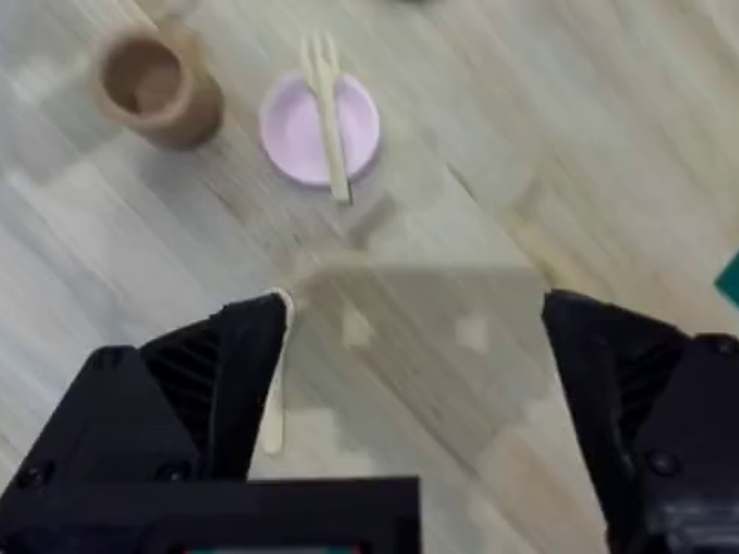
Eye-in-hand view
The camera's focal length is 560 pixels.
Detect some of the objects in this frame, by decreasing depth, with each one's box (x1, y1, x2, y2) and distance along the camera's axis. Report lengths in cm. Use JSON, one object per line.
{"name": "wooden fork", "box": [300, 34, 353, 205], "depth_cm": 38.1}
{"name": "small pink plate", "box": [259, 72, 380, 186], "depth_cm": 38.0}
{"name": "brown wooden cup", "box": [92, 28, 223, 149], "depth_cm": 35.6}

